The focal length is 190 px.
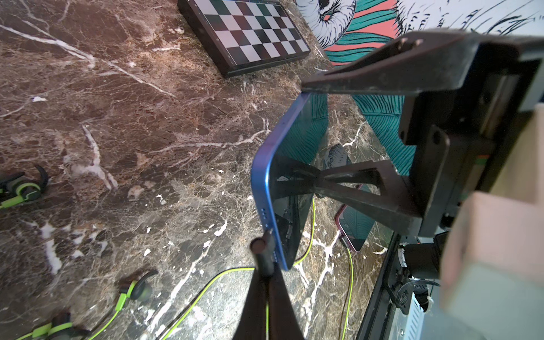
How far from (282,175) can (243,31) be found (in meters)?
0.370

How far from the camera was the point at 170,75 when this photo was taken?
0.274m

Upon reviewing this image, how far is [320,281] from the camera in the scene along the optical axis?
29.1 cm

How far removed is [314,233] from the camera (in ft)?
1.044

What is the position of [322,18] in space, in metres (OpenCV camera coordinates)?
(0.187, -0.461, 0.642)

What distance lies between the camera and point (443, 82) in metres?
0.085

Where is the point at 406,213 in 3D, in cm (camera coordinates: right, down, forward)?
(9.2, 3.0, 12.6)

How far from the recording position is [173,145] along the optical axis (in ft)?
0.795

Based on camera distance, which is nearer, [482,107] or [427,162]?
[482,107]

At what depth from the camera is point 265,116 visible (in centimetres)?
35.2

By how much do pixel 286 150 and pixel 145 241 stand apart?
186 mm

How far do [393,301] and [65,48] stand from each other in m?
0.608

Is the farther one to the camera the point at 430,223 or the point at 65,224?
the point at 65,224

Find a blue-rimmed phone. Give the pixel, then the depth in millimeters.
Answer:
[266,176], 71 millimeters

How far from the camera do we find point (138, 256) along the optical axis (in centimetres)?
18.6

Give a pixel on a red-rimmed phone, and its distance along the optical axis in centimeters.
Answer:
[355,223], 37.4 centimeters

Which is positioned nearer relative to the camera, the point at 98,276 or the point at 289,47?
the point at 98,276

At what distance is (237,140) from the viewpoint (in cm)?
29.9

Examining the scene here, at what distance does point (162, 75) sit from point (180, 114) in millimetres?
60

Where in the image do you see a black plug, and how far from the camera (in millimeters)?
[262,252], 72 millimeters
